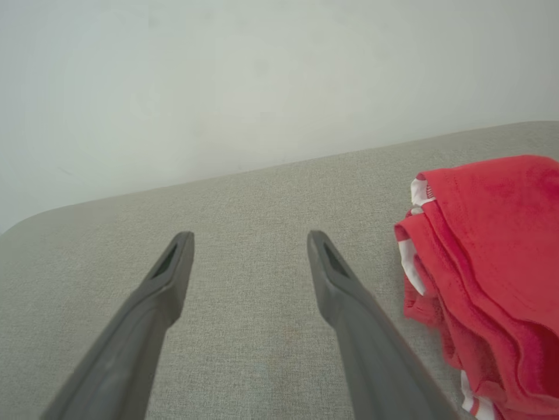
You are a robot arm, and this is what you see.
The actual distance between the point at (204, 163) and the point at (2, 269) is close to 39.8 centimetres.
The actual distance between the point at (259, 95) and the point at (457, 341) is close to 48.6 centimetres.
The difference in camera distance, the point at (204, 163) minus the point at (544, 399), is 50.6 centimetres.
